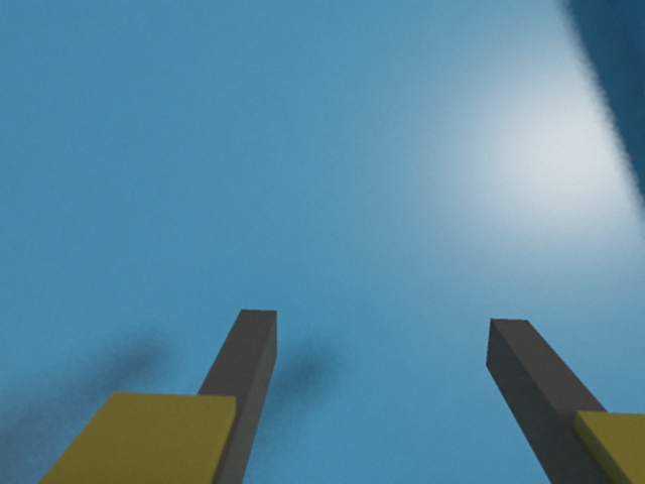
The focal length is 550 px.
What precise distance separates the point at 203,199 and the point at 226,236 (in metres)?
0.014

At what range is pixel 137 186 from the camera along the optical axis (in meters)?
0.174

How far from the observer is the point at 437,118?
0.183 meters

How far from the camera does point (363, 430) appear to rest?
0.582ft

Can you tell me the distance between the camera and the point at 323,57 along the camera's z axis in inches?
7.09

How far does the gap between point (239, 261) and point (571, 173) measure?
116 millimetres

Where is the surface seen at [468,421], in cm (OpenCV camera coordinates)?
(4.8, 5.9, 18.0)

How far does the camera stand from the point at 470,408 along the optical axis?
181mm

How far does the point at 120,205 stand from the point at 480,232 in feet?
0.385

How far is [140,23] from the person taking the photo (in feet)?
0.575

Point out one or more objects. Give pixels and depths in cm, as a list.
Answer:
- tray [319, 219]: 17.8 cm

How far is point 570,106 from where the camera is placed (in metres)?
0.187

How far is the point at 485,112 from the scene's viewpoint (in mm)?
184

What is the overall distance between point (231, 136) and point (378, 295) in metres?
0.070

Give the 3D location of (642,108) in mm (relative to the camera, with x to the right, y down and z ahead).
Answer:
(111, -46, 189)
